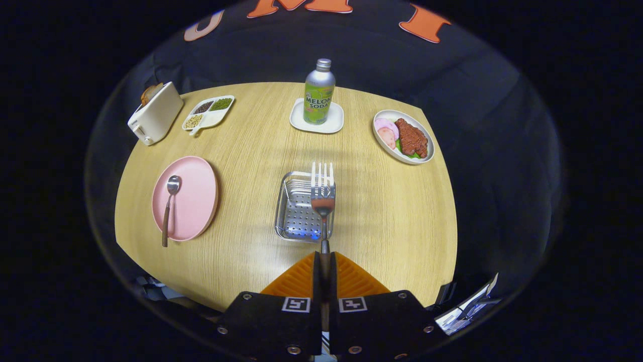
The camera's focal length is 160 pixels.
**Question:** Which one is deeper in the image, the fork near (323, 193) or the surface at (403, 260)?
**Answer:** the surface at (403, 260)

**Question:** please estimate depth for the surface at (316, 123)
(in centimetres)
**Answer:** approximately 39.6 cm

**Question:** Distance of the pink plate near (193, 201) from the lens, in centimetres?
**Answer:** approximately 27.8 cm

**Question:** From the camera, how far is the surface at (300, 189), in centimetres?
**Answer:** approximately 27.6 cm

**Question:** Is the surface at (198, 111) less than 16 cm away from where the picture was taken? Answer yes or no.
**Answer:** no

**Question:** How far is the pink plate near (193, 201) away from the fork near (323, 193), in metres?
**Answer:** approximately 0.305 m

